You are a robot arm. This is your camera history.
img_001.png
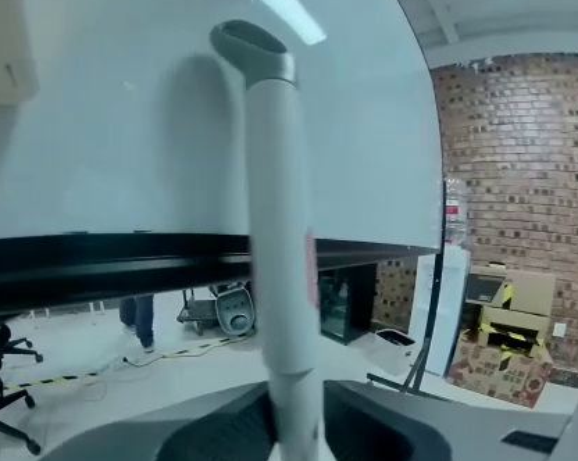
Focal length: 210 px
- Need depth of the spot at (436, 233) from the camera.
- 65.7 centimetres.
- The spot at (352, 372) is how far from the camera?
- 107.9 centimetres.
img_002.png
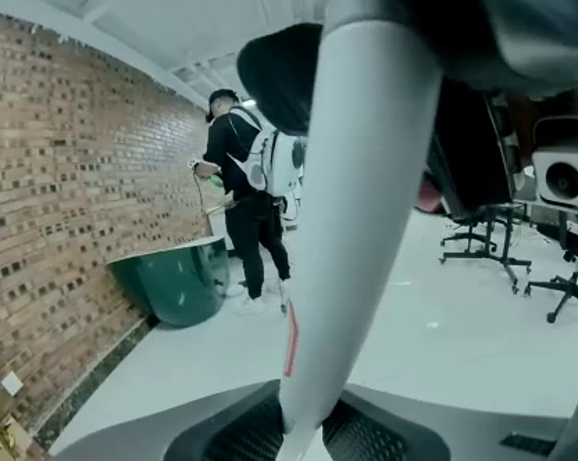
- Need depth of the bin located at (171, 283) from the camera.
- 121.1 centimetres.
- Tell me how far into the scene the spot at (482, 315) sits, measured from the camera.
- 88.2 centimetres.
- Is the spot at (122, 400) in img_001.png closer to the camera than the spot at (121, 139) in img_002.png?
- Yep.
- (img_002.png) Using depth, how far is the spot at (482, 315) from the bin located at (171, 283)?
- 192.7 centimetres.
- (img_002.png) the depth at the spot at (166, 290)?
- 120.2 centimetres.
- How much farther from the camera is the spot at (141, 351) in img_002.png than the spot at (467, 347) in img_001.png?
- 31.8 centimetres.
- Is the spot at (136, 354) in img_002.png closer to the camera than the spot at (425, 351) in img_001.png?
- Nope.
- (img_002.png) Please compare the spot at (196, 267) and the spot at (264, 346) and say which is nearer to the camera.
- The spot at (264, 346).
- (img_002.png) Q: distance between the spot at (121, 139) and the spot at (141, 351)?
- 169.9 centimetres.
